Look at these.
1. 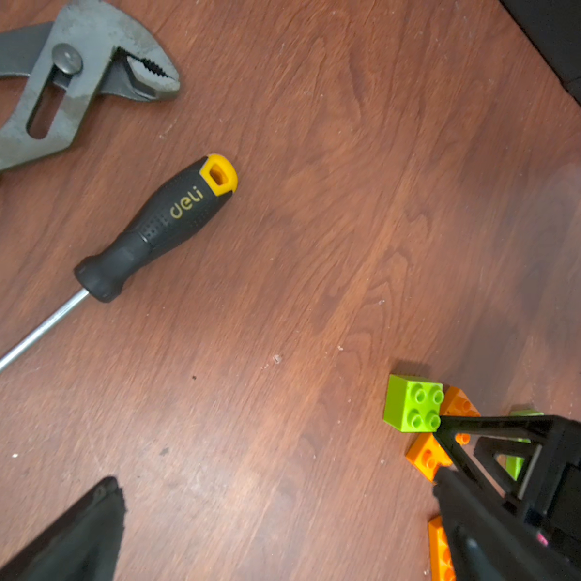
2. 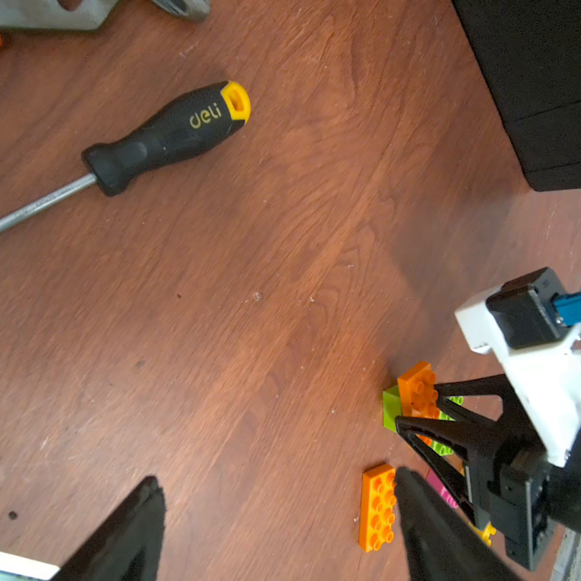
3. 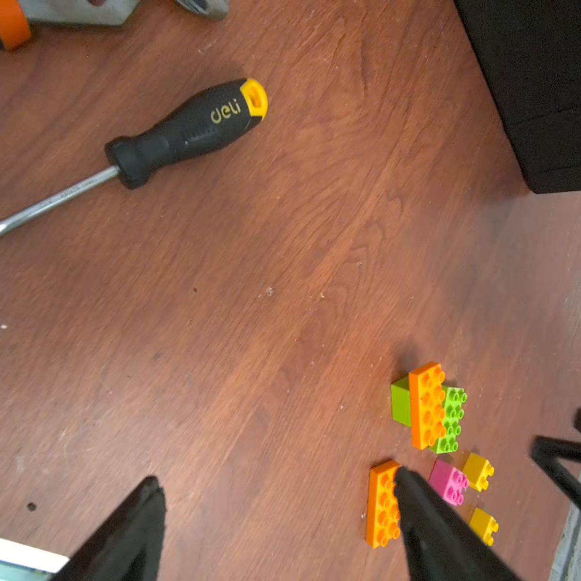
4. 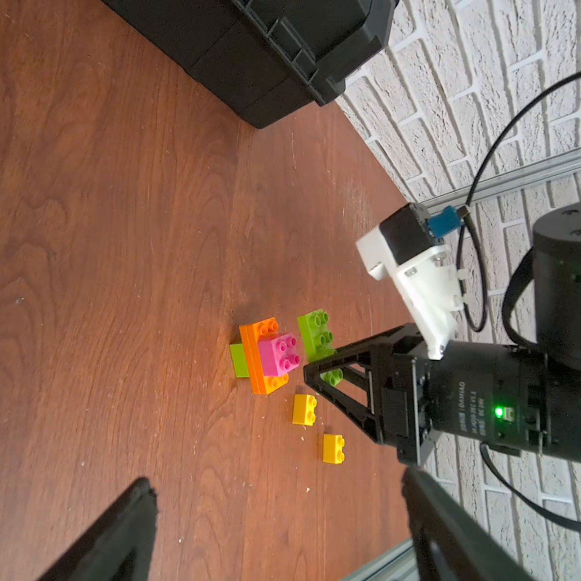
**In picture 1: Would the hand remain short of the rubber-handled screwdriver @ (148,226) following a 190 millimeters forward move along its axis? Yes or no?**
no

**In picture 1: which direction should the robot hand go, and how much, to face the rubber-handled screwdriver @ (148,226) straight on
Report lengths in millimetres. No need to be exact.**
The offset is 65 millimeters left and 46 millimeters up.

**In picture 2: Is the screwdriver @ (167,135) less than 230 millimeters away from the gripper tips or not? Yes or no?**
yes

